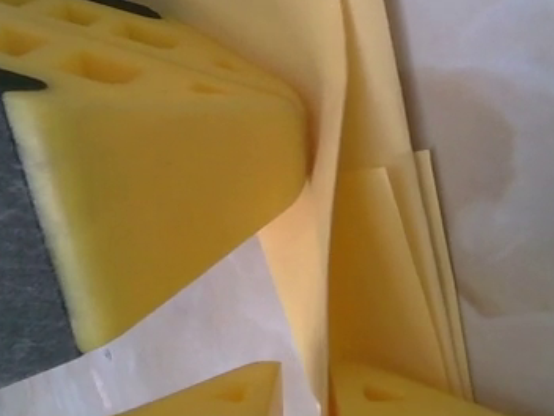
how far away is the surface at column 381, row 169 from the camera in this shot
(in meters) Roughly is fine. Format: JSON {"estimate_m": 0.08}
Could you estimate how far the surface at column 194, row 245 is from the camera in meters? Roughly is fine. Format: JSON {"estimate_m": 0.08}
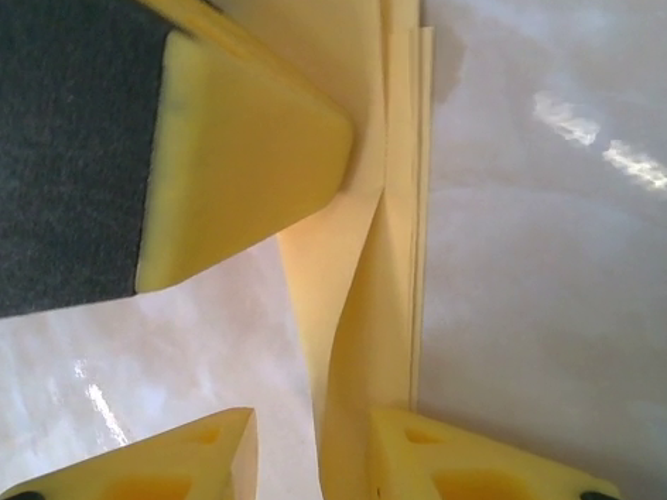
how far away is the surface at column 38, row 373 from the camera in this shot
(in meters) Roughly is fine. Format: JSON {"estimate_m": 0.17}
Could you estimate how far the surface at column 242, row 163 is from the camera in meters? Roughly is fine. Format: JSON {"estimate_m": 0.07}
